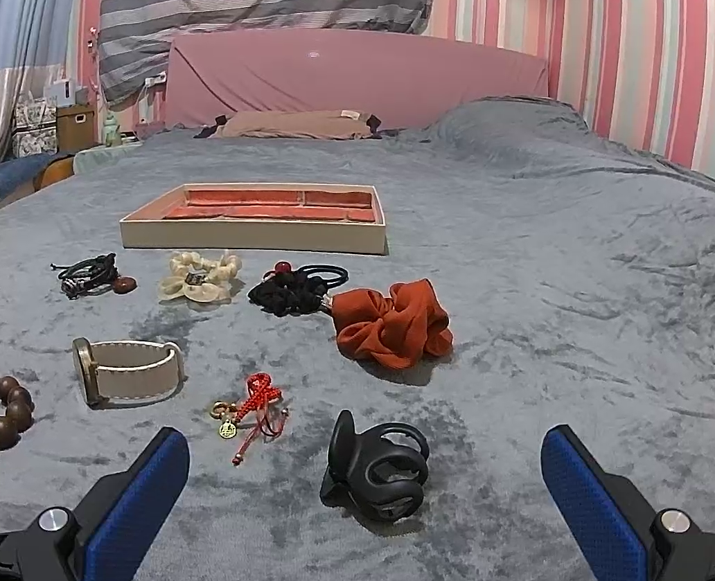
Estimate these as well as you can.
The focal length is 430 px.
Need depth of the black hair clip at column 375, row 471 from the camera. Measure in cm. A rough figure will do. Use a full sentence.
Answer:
The estimated depth of the black hair clip at column 375, row 471 from the camera is 18 centimeters.
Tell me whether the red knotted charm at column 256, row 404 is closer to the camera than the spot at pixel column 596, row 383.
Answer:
yes
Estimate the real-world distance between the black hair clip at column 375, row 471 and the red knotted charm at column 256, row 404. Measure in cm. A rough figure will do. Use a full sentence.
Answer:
The distance from the black hair clip at column 375, row 471 to the red knotted charm at column 256, row 404 is 8 centimeters.
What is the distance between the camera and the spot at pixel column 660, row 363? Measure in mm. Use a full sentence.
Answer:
Relative to the camera, the spot at pixel column 660, row 363 sits at a depth of 311 millimeters.
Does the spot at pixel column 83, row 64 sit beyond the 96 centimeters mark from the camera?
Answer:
yes
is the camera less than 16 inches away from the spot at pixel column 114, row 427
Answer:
yes
